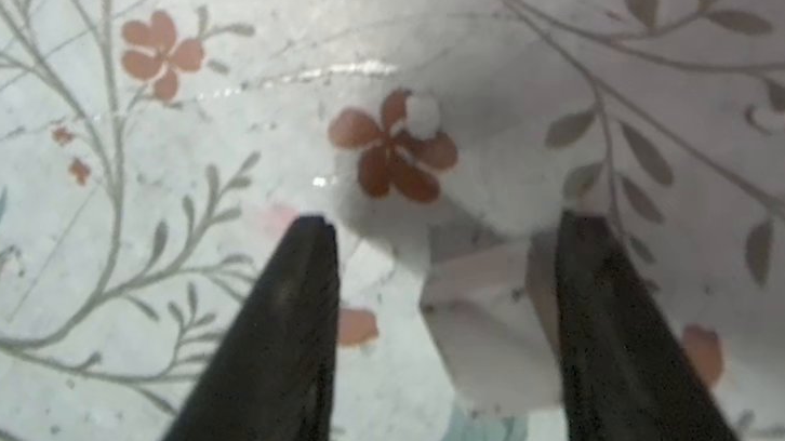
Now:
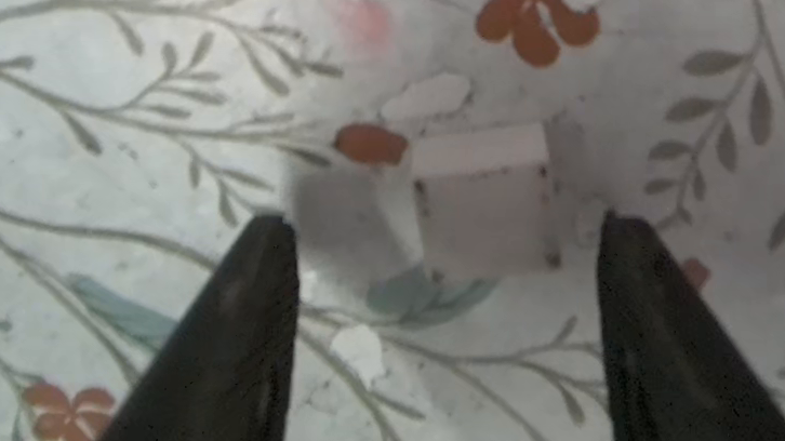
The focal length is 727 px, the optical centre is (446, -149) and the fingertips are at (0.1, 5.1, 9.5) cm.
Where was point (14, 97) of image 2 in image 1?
[103, 388]
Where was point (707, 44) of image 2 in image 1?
[554, 115]
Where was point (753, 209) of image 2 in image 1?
[711, 250]
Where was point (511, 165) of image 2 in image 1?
[469, 296]
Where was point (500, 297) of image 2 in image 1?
[537, 432]
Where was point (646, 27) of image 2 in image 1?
[492, 125]
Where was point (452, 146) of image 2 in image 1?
[408, 300]
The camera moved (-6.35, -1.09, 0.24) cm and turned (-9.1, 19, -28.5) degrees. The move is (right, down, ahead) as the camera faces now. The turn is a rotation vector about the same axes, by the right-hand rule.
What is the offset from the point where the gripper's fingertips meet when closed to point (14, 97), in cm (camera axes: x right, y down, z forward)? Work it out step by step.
In image 1: (103, 388)
Lens distortion: small
With the camera's turn undone = (103, 388) rotated by (9.1, -19, 28.5) degrees = (-463, 32)
Parallax in x = -463 - 14 = -477 px
Pixels from centre = -463 - 446 = -909 px
Depth = (focal length · move right - pixels from centre · move ahead) / parallax = (727 · (-6.35) - (-909) · 0.24) / (-477) = (-4616.45 - (-218.16)) / (-477) = -4398.29 / (-477) = 9.2 cm
Right of the camera ≈ -5.5 cm
Down from the camera ≈ 2.9 cm
From the fingertips = (right, down, depth) - fingertips = (-5.5, 2.9, 9.2) - (0.1, 5.1, 9.5) = (-5.6, -2.2, -0.3) cm
Between the fingers? no
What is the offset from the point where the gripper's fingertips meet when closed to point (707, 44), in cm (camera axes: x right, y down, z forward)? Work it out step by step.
In image 1: (554, 115)
Lens distortion: small
With the camera's turn undone = (554, 115) rotated by (9.1, -19, 28.5) degrees = (210, -40)
Parallax in x = 210 - 707 = -497 px
Pixels from centre = 210 - 446 = -236 px
Depth = (focal length · move right - pixels from centre · move ahead) / parallax = (727 · (-6.35) - (-236) · 0.24) / (-497) = (-4616.45 - (-56.64)) / (-497) = -4559.81 / (-497) = 9.2 cm
Right of the camera = (x - centre x) · depth / focal length = (707 - 446) · 9.2 / 727 = 3.3 cm
Down from the camera = (y - centre y) · depth / focal length = (44 - (-149)) · 9.2 / 727 = 2.4 cm
From the fingertips = (right, down, depth) - fingertips = (3.3, 2.4, 9.2) - (0.1, 5.1, 9.5) = (3.2, -2.7, -0.3) cm
Between the fingers? no
